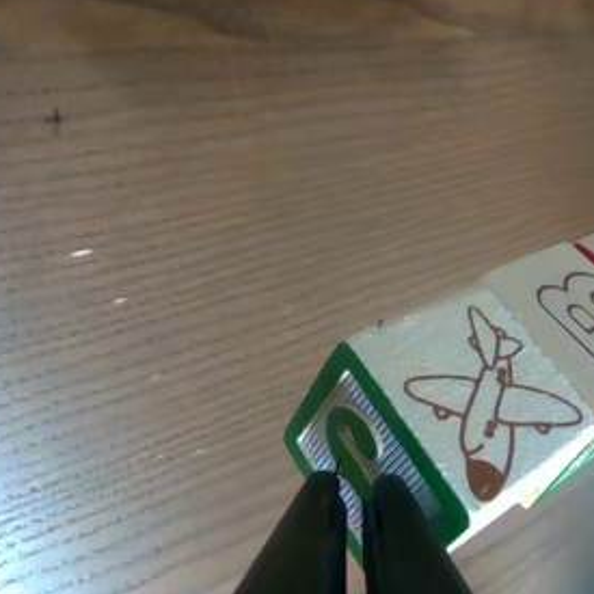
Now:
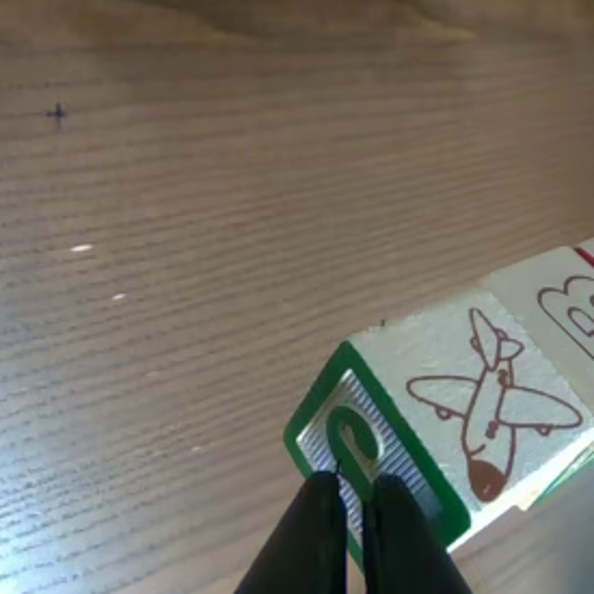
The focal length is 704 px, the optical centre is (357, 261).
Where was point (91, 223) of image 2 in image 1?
[91, 228]
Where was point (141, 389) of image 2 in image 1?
[144, 393]
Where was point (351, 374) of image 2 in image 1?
[348, 375]
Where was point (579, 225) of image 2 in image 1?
[581, 221]
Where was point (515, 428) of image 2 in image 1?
[514, 427]
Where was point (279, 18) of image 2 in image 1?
[276, 19]
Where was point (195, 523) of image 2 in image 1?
[200, 526]
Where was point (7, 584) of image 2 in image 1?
[14, 589]
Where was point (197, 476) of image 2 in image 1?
[202, 478]
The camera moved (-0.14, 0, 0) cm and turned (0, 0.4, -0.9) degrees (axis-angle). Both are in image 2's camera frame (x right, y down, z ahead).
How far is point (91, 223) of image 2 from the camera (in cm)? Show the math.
In image 1: (91, 228)
Lens distortion: small
Without the rotation = (91, 228) rotated by (0, -0.4, 0.9) degrees = (86, 224)
Parallax in x = 86 − 91 = -5 px, too small to triangulate
Depth by eye ≈ 18.8 cm
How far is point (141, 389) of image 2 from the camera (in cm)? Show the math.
In image 1: (144, 393)
Lens distortion: small
Without the rotation = (144, 393) rotated by (0, -0.4, 0.9) degrees = (137, 390)
Parallax in x = 137 − 141 = -4 px, too small to triangulate
Depth by eye ≈ 20.7 cm
